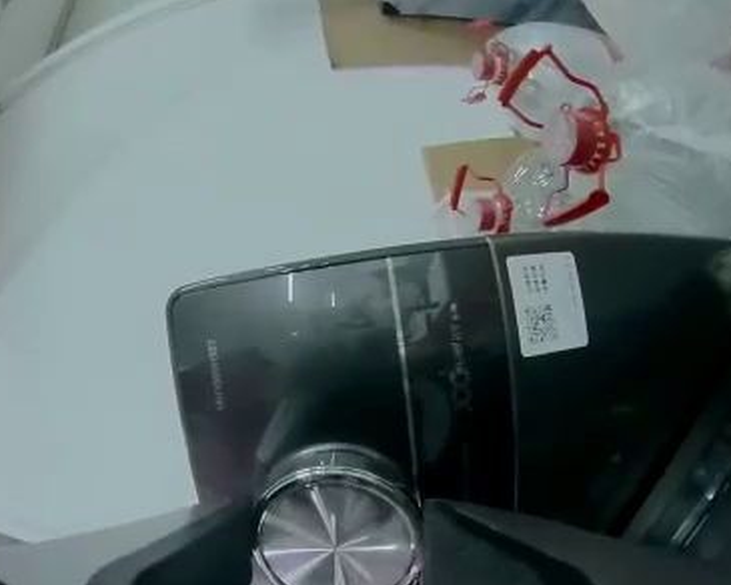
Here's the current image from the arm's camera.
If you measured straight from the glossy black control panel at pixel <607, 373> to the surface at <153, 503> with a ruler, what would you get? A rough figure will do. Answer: 133 cm.
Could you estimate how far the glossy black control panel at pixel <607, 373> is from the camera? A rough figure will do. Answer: 11 cm.
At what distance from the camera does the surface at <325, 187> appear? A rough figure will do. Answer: 93 cm.
